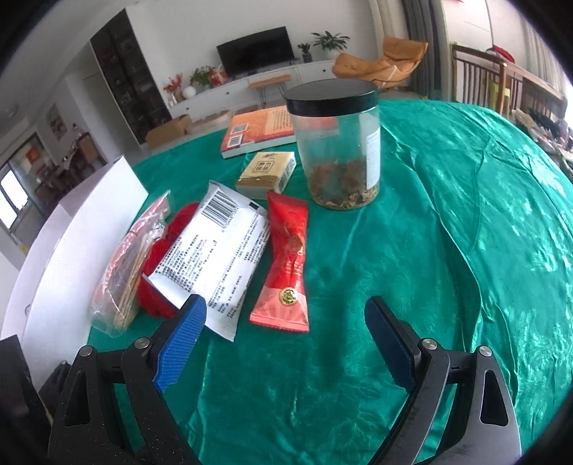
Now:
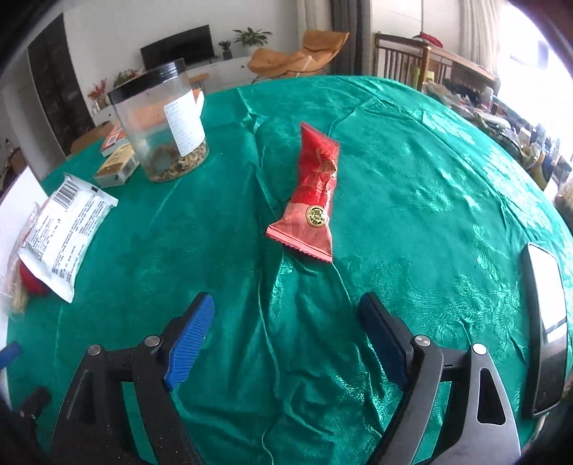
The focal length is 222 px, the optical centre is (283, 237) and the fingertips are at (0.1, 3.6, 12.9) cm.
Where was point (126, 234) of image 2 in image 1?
[310, 266]
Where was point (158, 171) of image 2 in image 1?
[327, 195]
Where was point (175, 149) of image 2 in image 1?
[359, 179]
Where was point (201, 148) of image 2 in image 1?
[378, 181]
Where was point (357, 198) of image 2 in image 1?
[508, 256]
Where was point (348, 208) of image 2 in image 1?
[505, 265]
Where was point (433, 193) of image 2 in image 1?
[547, 254]
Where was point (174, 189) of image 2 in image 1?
[358, 221]
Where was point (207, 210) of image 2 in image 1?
[406, 254]
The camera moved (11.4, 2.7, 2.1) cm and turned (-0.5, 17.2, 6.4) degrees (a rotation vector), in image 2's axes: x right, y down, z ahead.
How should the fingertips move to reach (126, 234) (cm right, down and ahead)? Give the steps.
Same point in image 1: (310, 266)
Lens distortion: too large to triangulate
Depth by eye ≈ 16.8 cm
Right of the camera ≈ -14.6 cm
Down from the camera ≈ -0.3 cm
Offset = (right, down, depth) − fingertips = (-14.6, -0.3, 16.8) − (0.1, 3.6, 12.9) = (-14.7, -3.9, 3.9) cm
Would closing now pinch that exact spot? no
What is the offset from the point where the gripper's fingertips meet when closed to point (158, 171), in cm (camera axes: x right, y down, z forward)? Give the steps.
Same point in image 1: (327, 195)
Lens distortion: too large to triangulate
Depth by eye ≈ 20.1 cm
Right of the camera ≈ -13.2 cm
Down from the camera ≈ -7.0 cm
Offset = (right, down, depth) − fingertips = (-13.2, -7.0, 20.1) − (0.1, 3.6, 12.9) = (-13.3, -10.6, 7.2) cm
Would closing now pinch that exact spot? no
